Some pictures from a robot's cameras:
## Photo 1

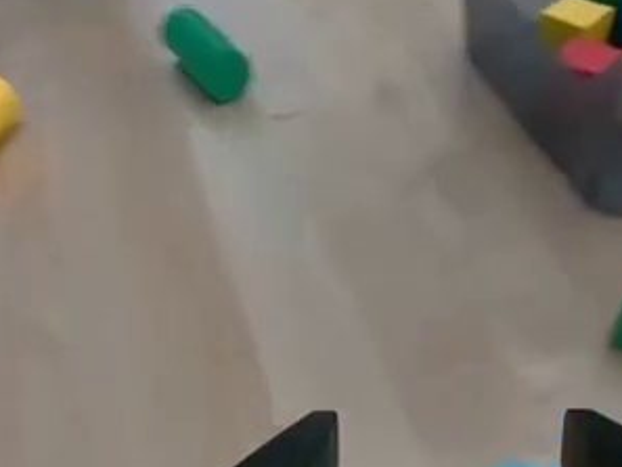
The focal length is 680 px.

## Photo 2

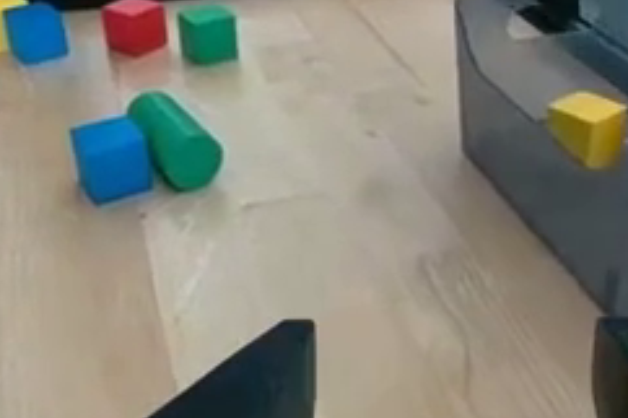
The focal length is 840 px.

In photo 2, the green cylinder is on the left.
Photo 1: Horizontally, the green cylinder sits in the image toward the left.
